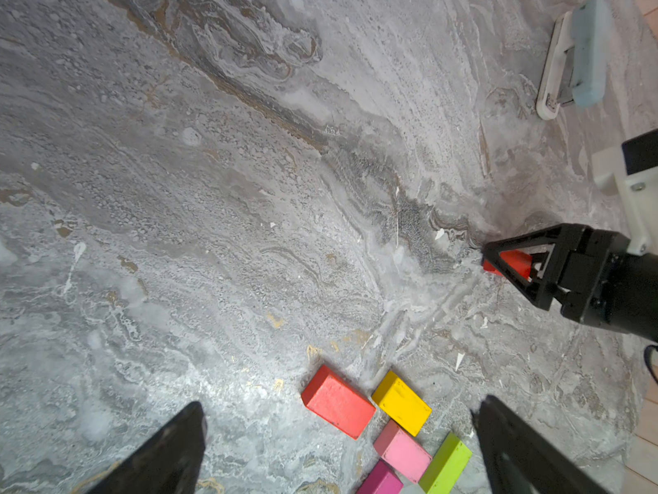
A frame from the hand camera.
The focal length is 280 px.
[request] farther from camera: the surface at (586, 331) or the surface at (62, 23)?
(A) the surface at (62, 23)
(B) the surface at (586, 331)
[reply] (B)
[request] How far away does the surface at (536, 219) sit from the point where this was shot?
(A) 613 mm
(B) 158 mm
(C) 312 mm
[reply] (C)
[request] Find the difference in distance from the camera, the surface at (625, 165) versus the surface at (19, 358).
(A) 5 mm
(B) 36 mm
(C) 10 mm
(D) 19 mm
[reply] (B)
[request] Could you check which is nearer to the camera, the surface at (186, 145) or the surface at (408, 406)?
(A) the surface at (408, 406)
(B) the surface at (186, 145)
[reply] (B)
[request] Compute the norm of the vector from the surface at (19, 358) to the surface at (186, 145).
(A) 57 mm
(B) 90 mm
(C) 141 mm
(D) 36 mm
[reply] (C)
